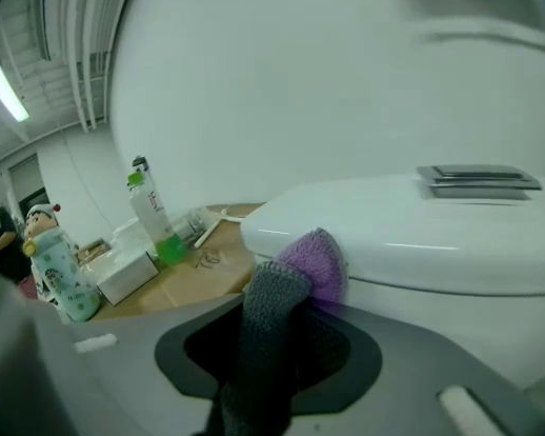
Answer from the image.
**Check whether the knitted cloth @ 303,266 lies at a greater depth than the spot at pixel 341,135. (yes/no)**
No.

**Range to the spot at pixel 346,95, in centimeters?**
22 centimeters.

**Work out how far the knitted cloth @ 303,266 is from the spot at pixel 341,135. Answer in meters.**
0.27 meters.

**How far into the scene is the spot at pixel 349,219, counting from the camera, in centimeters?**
10 centimeters.

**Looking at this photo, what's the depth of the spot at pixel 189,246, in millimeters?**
331 millimeters.

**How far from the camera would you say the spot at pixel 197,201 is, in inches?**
28 inches.

